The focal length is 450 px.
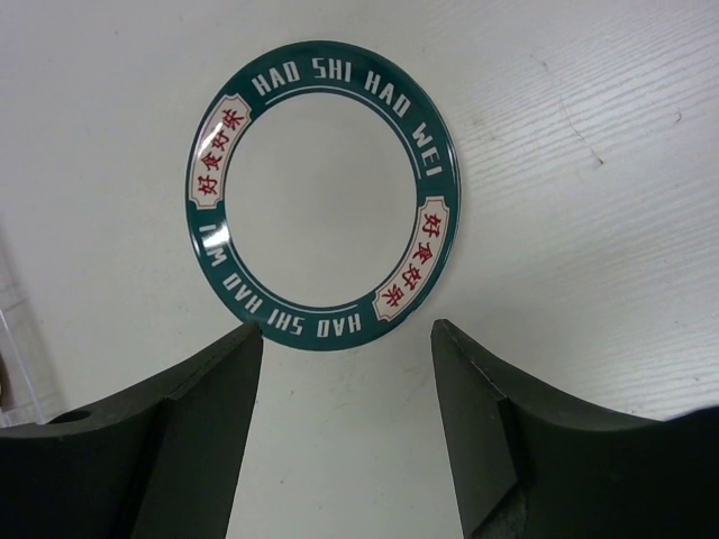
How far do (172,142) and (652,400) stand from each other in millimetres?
342

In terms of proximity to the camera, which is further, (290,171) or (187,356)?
(187,356)

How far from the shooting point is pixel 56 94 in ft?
1.158

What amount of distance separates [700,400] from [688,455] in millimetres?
240

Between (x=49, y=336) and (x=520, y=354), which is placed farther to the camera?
(x=49, y=336)

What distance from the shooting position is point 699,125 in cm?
20.6

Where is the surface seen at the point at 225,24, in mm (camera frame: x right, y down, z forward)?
(-90, -164, 289)

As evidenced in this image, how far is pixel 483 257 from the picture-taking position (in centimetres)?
25.0

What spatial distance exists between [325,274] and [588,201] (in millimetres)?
153

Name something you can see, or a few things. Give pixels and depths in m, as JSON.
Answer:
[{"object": "teal-rimmed white plate", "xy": [326, 185], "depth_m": 0.270}]

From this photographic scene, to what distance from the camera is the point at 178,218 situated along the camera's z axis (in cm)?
32.6

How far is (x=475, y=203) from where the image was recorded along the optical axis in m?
0.248

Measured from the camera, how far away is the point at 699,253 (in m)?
0.213

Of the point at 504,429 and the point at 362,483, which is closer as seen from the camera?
the point at 504,429

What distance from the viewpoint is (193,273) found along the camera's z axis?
1.075 feet

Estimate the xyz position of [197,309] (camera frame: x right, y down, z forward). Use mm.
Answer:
(-123, 27, 332)

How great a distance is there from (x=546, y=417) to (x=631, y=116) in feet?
0.674

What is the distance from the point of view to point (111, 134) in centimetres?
33.8
